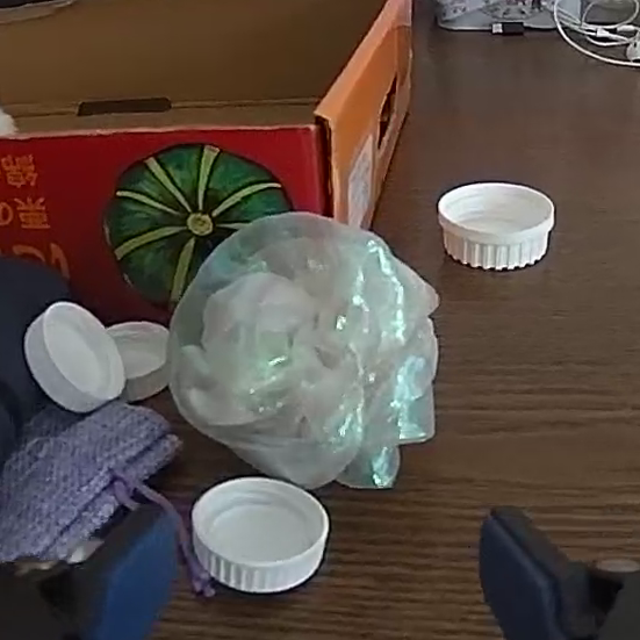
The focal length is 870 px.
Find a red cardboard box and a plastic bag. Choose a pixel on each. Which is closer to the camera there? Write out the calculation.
Red cardboard box: at (105, 192), depth ≈ 24.8 cm
Plastic bag: at (304, 344), depth ≈ 18.5 cm
Compare the depths: 18.5 < 24.8
Answer: plastic bag
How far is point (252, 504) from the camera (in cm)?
19.6
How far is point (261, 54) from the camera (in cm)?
44.8
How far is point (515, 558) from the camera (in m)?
0.11
